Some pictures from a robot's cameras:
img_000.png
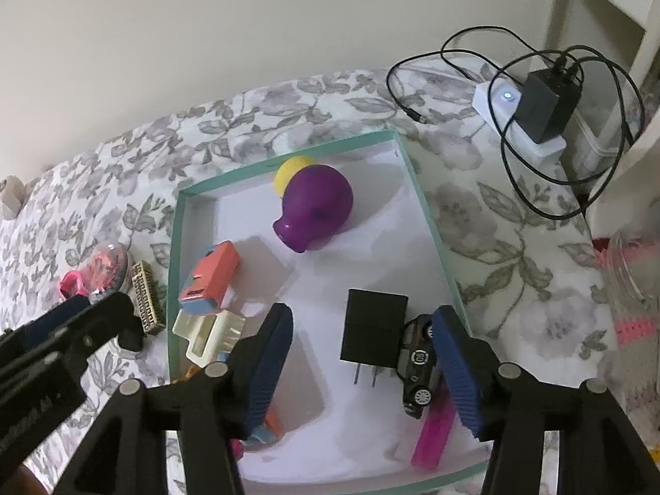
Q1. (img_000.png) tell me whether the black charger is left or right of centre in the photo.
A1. right

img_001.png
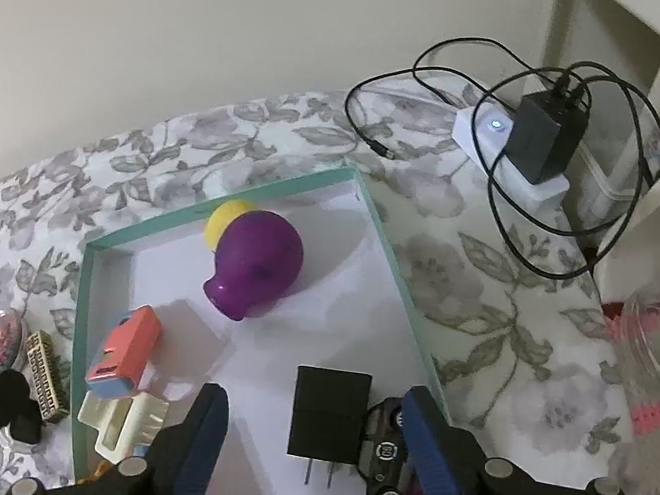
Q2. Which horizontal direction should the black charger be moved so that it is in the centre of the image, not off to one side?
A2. left

